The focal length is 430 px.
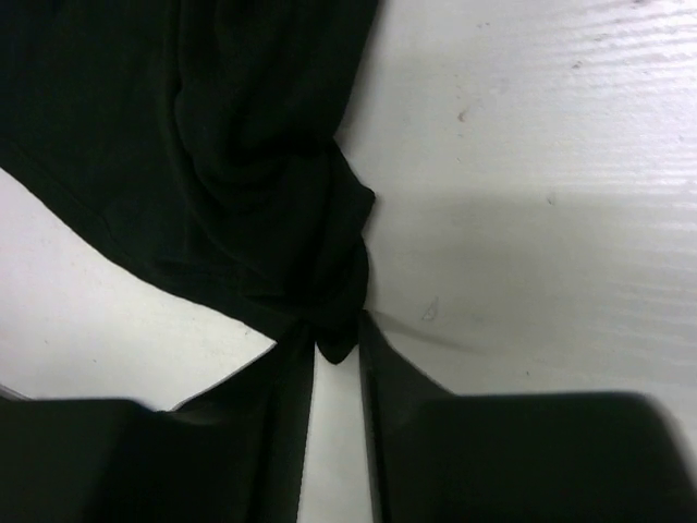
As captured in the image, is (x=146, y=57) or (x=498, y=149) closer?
(x=498, y=149)

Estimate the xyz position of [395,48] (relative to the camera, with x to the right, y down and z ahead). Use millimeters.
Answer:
(13, -64, 126)

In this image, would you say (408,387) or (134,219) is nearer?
(408,387)

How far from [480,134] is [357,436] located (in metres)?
0.117

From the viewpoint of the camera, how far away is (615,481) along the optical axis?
0.097 ft

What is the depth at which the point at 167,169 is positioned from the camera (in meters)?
0.179

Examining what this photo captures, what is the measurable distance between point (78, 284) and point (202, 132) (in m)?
0.181

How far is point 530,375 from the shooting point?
0.126 m

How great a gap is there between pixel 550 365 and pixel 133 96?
0.192m

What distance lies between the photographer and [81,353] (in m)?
0.265

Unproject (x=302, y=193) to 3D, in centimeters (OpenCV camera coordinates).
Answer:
(-1.5, -2.2, 13.1)

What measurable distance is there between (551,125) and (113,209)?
189mm

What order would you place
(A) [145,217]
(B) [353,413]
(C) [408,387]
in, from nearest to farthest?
(C) [408,387] → (B) [353,413] → (A) [145,217]

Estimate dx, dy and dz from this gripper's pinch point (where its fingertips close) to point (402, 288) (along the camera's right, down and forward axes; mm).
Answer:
(22, -12, -8)

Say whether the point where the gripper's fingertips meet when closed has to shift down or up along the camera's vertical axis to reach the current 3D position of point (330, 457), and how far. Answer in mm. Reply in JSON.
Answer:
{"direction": "down", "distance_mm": 59}

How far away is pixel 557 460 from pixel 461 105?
0.356 ft

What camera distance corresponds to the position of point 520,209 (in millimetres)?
118

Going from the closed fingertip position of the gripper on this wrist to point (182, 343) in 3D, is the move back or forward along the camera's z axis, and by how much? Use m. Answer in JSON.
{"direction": "forward", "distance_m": 0.060}

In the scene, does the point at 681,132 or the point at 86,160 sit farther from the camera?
the point at 86,160

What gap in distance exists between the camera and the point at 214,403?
75mm

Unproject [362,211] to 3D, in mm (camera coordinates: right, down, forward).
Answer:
(4, -17, 136)

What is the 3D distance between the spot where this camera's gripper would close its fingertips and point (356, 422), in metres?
0.044

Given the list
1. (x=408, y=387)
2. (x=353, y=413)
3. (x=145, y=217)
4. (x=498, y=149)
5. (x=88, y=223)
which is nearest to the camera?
(x=408, y=387)

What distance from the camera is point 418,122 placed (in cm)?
12.7

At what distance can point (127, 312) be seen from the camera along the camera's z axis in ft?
0.745

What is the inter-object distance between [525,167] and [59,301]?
27.8cm

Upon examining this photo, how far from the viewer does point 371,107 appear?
0.438 ft
